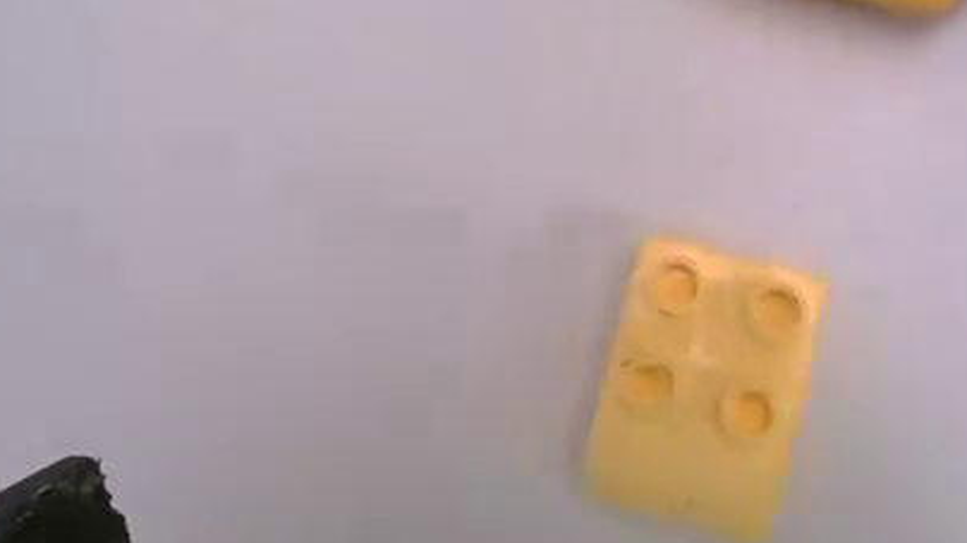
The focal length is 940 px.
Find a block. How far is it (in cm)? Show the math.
Location: (704, 388)
Edges: (672, 521), (736, 256)
Size in the image = √((736 - 672)² + (521 - 256)²) = 273 px
Real size ≈ 4.5 cm
Distance from the camera = focal length · real size / size in the image = 940 · 4.5 / 273 = 15.5 cm
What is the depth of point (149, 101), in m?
0.20
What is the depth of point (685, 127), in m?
0.18
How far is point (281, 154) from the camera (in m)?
0.19
